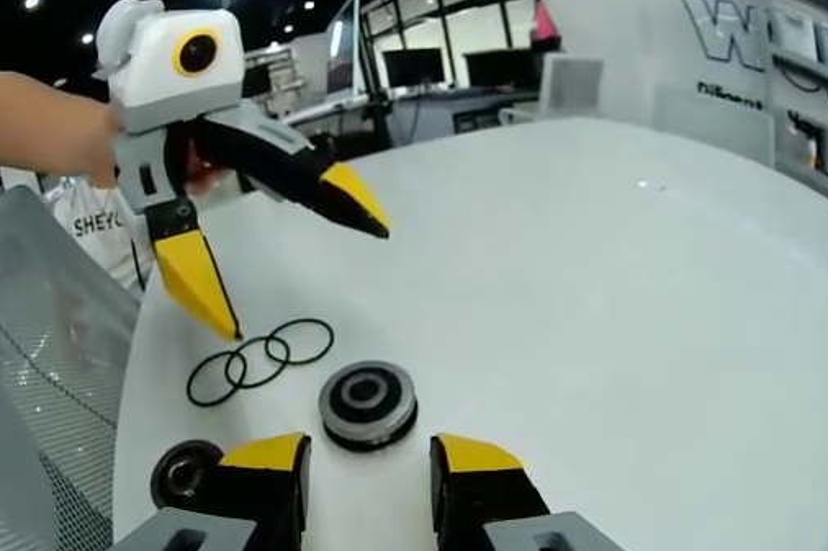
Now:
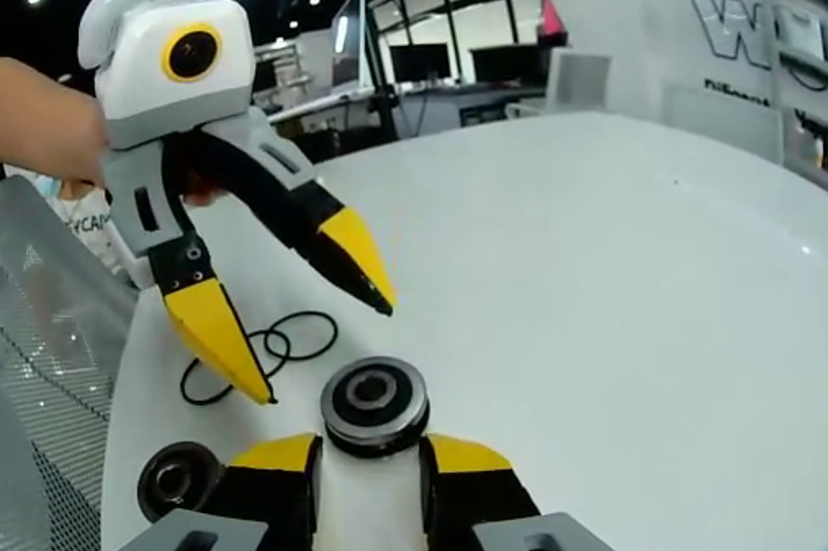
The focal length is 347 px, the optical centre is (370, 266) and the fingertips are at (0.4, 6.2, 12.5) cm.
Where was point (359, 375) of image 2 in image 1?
[353, 377]
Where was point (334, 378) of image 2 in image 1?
[331, 379]
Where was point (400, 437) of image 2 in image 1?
[391, 433]
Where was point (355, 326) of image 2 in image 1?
[350, 330]
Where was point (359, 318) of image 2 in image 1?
[354, 322]
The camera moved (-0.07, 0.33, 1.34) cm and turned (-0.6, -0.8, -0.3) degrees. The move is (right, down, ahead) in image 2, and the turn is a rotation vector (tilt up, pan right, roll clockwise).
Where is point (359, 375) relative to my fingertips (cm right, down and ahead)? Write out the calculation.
In image 1: (353, 377)
Lens distortion: small
Corrected for the turn = (353, 377) rotated by (0.6, 0.8, 0.3) degrees = (357, 373)
Shift in x = 357 - 359 = -2 px, too small to triangulate
Estimated depth ≈ 13.5 cm
Right of the camera ≈ -0.4 cm
Down from the camera ≈ 4.4 cm
Offset = (right, down, depth) - fingertips = (-0.4, 4.4, 13.5) - (0.4, 6.2, 12.5) = (-0.8, -1.8, 1.0) cm
Between the fingers? maybe
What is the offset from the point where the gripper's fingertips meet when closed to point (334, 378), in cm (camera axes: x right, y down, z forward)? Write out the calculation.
In image 1: (331, 379)
Lens distortion: small
Corrected for the turn = (331, 379) rotated by (0.6, 0.8, 0.3) degrees = (335, 375)
Shift in y = 375 - 378 = -3 px, too small to triangulate
Estimated depth ≈ 13.8 cm
Right of the camera ≈ -1.5 cm
Down from the camera ≈ 4.6 cm
Offset = (right, down, depth) - fingertips = (-1.5, 4.6, 13.8) - (0.4, 6.2, 12.5) = (-1.9, -1.6, 1.3) cm
Between the fingers? maybe
